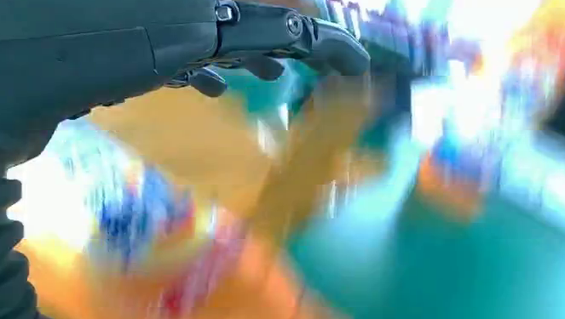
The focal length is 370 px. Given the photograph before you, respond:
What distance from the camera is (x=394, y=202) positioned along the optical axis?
0.37 m

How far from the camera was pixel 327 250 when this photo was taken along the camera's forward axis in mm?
268

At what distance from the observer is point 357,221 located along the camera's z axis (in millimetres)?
316

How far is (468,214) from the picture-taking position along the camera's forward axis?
0.40 meters

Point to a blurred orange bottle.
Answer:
[559,25]

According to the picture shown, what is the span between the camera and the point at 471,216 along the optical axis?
15.81 inches
